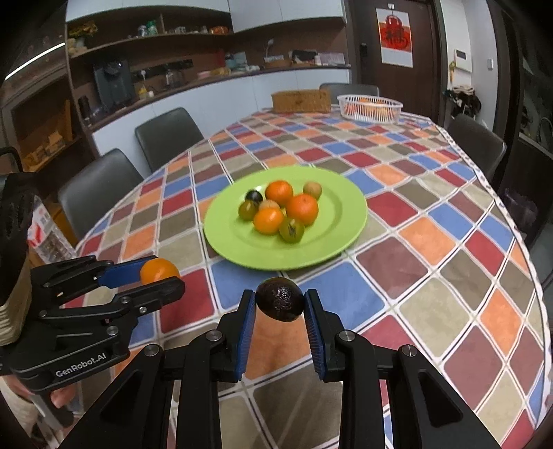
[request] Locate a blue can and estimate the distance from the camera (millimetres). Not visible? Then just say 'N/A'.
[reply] N/A
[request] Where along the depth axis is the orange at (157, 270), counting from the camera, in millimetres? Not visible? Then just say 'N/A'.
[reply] approx. 135 millimeters
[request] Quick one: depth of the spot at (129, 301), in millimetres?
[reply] approx. 98 millimeters
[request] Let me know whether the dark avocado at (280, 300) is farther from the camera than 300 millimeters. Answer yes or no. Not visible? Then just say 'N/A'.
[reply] no
